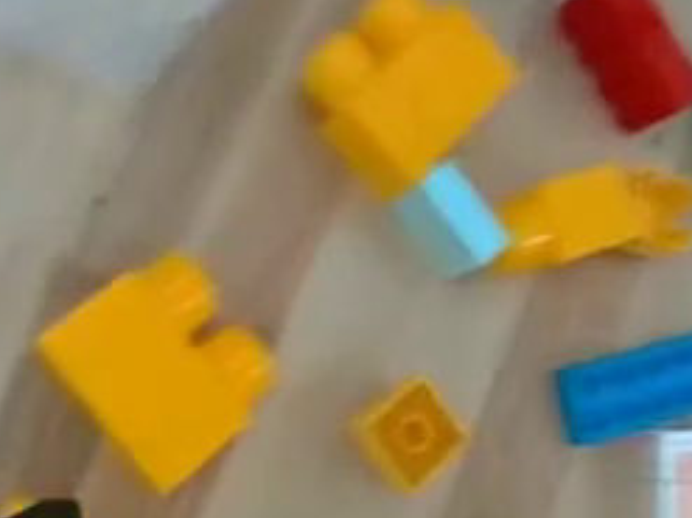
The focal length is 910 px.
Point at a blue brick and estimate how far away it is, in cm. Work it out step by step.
Position in the image: (651, 385)
Edge pixels: (647, 344), (667, 420)
Apparent size = sqrt((667 - 647)^2 + (420 - 344)^2) = 79 px
Physical size ≈ 3.3 cm
Distance from the camera = focal length * physical size / apparent size = 910 * 3.3 / 79 = 38.0 cm
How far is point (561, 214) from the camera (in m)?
0.35
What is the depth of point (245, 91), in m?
0.34
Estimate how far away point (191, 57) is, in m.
0.33
